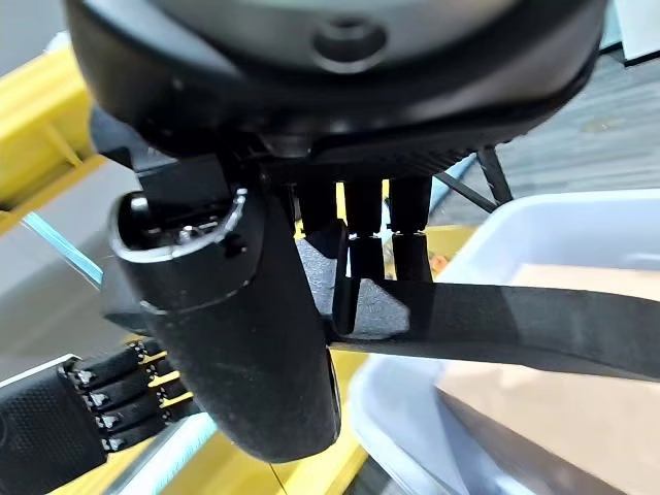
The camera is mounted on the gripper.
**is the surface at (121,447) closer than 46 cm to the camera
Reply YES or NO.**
YES.

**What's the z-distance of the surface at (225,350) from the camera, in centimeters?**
6.3 cm.

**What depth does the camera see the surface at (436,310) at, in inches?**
3.9 in.

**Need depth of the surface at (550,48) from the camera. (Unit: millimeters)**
45 mm.

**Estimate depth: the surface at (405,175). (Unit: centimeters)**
9.2 cm.

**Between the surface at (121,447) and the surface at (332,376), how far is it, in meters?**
0.244 m.

